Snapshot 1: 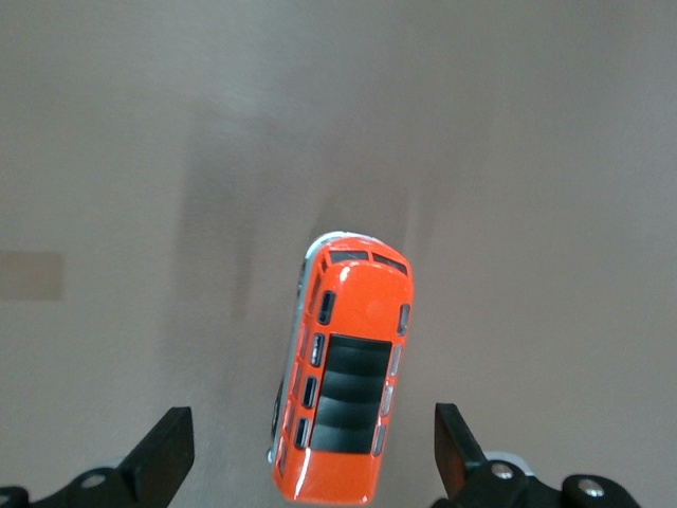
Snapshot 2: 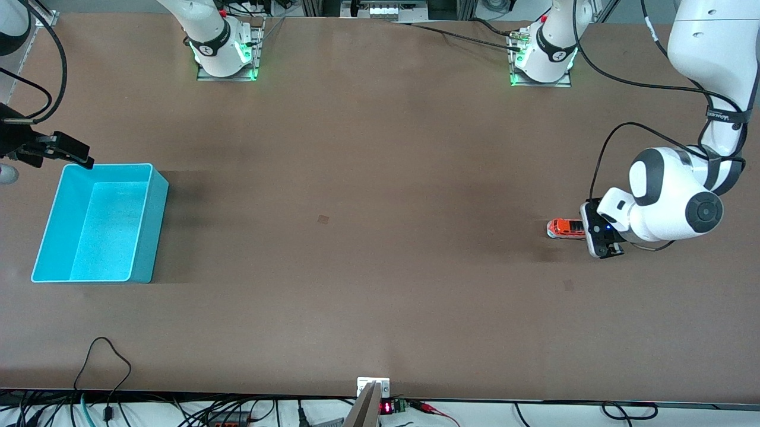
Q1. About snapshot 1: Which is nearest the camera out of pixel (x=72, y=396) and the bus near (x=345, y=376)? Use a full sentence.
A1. Checking pixel (x=72, y=396) against the bus near (x=345, y=376), the one with less depth is the bus near (x=345, y=376).

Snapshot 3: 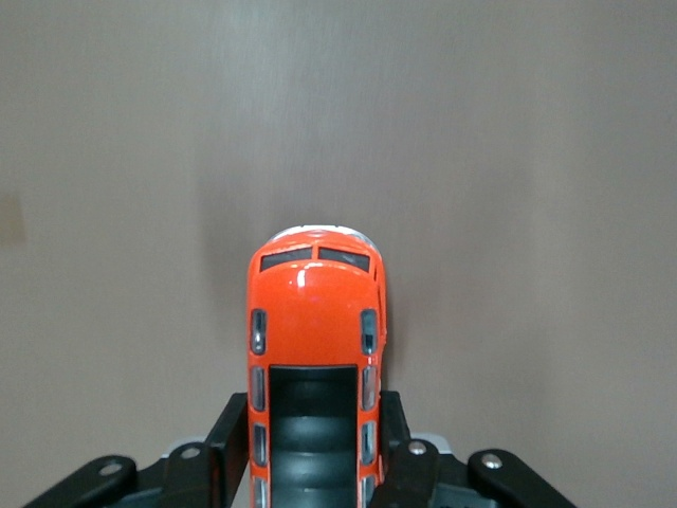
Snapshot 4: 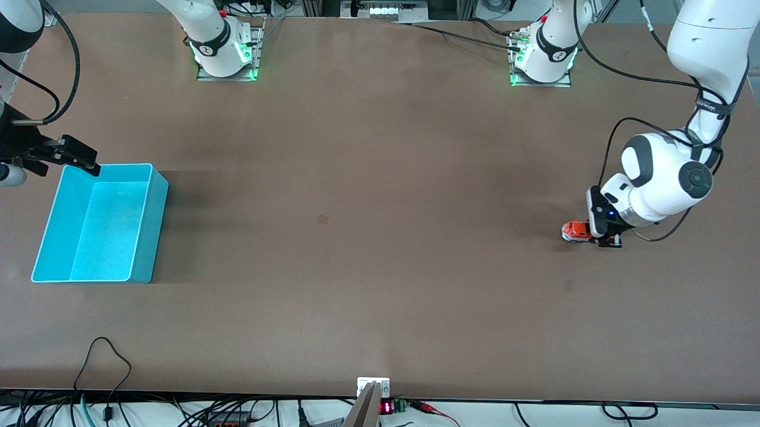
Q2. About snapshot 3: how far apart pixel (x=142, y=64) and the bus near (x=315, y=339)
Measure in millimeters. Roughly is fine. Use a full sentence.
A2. distance from pixel (x=142, y=64) to the bus near (x=315, y=339) is roughly 137mm

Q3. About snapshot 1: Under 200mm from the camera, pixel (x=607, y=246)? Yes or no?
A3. no

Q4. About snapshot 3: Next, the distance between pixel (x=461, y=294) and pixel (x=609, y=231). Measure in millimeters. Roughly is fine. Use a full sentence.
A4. distance from pixel (x=461, y=294) to pixel (x=609, y=231) is roughly 68mm

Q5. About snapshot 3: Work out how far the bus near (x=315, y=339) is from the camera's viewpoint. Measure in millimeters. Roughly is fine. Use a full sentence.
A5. Along the camera's viewing axis, the bus near (x=315, y=339) is 125mm out.

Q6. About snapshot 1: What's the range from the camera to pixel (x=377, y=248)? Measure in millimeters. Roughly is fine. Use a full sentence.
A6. Pixel (x=377, y=248) sits 182mm from the camera.

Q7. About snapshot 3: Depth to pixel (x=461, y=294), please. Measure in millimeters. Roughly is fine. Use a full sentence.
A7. The estimated depth of pixel (x=461, y=294) from the camera is 174mm.

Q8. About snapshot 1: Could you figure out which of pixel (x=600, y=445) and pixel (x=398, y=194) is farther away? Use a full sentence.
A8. Depth comparison of pixel (x=600, y=445) and pixel (x=398, y=194): the farther is pixel (x=600, y=445).

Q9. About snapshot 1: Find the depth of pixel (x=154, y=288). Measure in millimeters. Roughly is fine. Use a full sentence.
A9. The z-distance from the camera to pixel (x=154, y=288) is 201mm.

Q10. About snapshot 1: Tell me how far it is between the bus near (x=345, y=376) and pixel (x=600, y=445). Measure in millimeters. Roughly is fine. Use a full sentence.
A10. distance from the bus near (x=345, y=376) to pixel (x=600, y=445) is roughly 198mm

